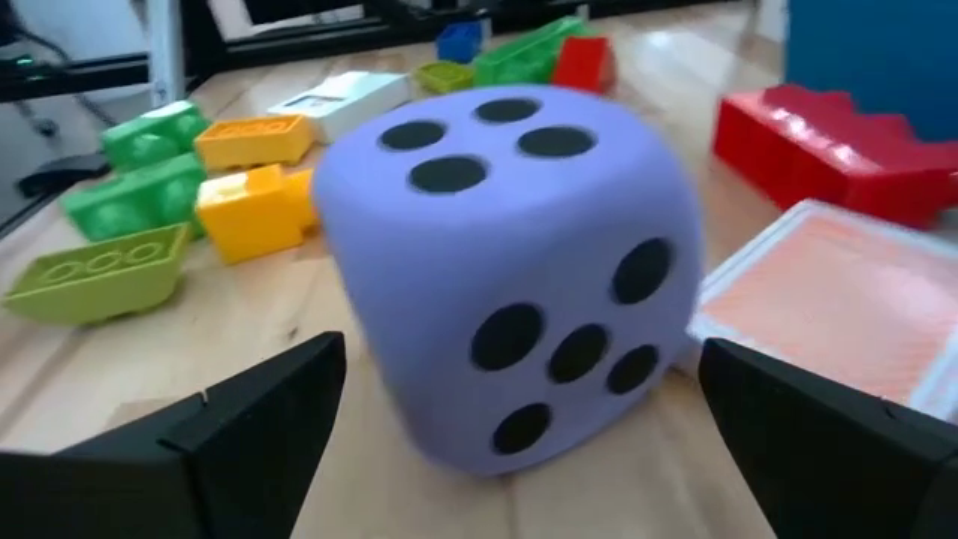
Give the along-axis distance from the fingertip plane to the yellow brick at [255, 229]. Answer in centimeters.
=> 12.1 cm
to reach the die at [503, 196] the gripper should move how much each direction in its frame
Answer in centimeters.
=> 0.6 cm left, then 3.7 cm up, then 0.9 cm back
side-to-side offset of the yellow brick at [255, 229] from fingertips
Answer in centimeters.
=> 11.5 cm left
